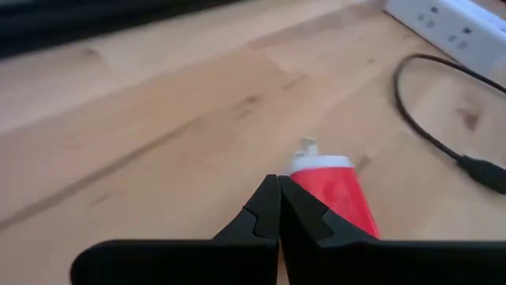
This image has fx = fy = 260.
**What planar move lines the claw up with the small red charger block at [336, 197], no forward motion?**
You'd go 2.4 cm to the right and 0.1 cm down.

